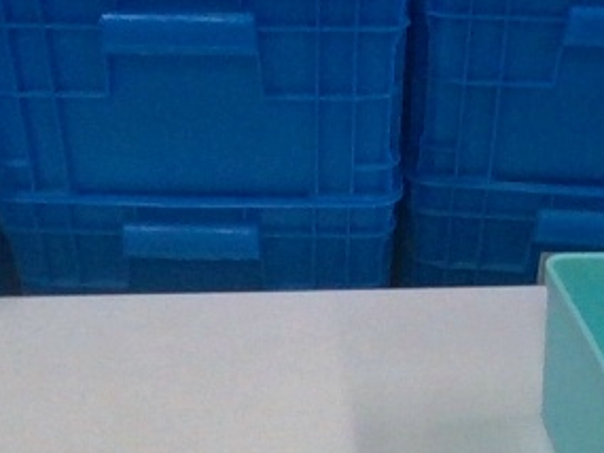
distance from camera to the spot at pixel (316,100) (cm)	60.7
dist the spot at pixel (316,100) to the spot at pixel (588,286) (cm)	23.9
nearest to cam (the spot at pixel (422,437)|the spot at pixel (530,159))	spot at pixel (422,437)
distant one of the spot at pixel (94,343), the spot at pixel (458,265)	spot at pixel (458,265)
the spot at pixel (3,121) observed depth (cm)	62.3
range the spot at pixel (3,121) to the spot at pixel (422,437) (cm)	37.0
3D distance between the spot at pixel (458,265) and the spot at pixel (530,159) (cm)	10.5
